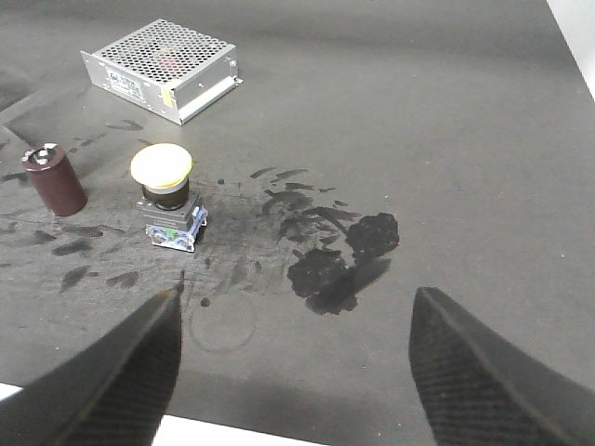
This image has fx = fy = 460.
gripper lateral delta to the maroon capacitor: Left: 17.7 cm
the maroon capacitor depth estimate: 33.4 cm
